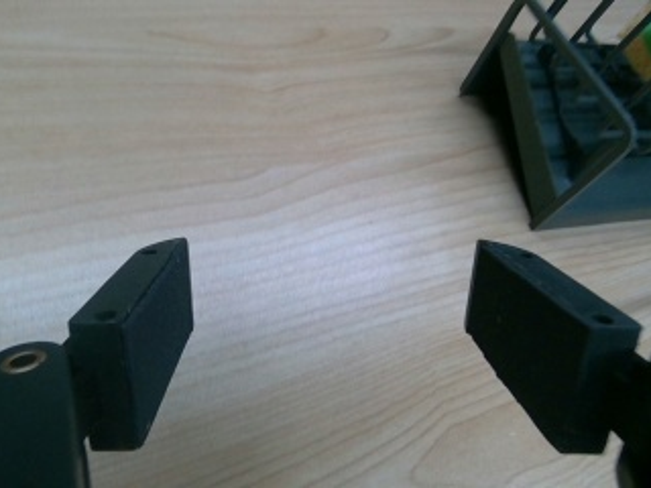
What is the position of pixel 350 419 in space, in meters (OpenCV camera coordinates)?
(0.008, 0.059, 0.149)

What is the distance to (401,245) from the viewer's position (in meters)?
0.193

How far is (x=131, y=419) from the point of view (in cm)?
6.8

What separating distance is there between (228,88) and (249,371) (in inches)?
5.36

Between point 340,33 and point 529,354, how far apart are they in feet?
0.752

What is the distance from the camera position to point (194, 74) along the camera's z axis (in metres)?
0.209

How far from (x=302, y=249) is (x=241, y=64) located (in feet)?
0.358

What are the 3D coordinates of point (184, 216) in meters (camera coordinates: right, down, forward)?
(-0.056, -0.011, 0.169)

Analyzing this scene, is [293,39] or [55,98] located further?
[293,39]

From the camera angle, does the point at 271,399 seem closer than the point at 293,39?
Yes

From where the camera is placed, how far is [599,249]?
227 millimetres

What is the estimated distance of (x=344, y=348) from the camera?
0.530ft

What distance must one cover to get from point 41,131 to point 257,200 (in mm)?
92

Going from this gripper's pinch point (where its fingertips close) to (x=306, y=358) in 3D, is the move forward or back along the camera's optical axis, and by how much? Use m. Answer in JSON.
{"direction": "forward", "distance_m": 0.042}

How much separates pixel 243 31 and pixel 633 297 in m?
0.235

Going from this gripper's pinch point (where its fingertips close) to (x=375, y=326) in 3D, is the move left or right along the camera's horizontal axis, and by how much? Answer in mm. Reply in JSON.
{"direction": "right", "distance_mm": 18}

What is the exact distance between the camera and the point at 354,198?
7.82 inches

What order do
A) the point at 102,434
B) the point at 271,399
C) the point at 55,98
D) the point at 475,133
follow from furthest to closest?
the point at 475,133 > the point at 55,98 > the point at 271,399 > the point at 102,434

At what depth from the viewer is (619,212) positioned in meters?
0.229

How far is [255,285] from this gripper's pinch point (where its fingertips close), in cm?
5.7

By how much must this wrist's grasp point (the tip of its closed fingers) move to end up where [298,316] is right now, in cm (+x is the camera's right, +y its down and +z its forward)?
(-1.0, 1.9, 4.8)

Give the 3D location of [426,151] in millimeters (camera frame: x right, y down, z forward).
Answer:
(50, -47, 228)

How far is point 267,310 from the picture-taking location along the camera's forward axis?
16.0 cm

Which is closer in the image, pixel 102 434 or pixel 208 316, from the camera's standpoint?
pixel 102 434

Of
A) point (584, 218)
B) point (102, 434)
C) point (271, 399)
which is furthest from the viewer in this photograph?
point (584, 218)

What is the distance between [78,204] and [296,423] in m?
0.112

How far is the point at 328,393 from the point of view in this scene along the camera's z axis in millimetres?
152
